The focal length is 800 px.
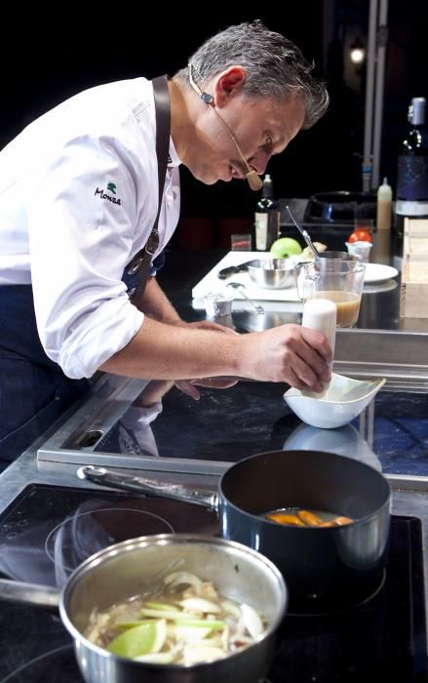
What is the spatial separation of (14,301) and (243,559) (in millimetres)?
944

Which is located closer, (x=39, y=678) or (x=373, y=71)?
(x=39, y=678)

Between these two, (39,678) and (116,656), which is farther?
(39,678)

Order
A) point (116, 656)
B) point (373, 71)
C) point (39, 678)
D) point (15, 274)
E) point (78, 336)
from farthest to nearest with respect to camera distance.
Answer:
point (373, 71) → point (15, 274) → point (78, 336) → point (39, 678) → point (116, 656)

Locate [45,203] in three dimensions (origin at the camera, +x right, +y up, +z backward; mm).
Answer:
(-272, 223, -1293)

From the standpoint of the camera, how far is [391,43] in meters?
4.95

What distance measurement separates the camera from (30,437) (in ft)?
4.81

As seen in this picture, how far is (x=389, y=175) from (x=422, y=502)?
14.1 ft

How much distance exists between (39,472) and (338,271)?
1.03 m

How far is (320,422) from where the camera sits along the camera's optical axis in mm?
1434

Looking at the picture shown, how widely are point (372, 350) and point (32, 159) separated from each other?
0.92m

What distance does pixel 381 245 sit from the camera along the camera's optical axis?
122 inches

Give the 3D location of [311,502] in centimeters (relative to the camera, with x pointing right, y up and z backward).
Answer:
(13, -21, -107)

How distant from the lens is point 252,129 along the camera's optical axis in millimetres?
1564

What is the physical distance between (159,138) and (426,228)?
1481 millimetres

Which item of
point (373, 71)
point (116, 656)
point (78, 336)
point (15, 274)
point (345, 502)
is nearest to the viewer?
point (116, 656)

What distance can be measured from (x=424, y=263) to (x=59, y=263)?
1.24 meters

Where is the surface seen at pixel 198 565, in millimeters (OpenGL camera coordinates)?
(-17, -237, -848)

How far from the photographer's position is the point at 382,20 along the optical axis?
15.9ft

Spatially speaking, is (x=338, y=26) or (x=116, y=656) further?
(x=338, y=26)

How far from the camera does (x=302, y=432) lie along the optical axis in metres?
1.44

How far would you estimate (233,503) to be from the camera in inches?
37.0

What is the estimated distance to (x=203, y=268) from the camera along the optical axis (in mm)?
2762
